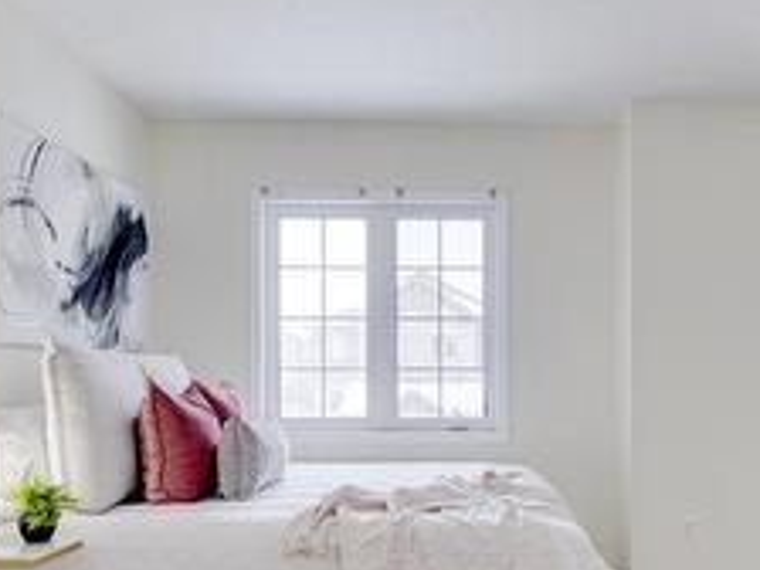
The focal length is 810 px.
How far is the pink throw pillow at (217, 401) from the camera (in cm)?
319.5
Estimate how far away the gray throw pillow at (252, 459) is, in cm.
286.1
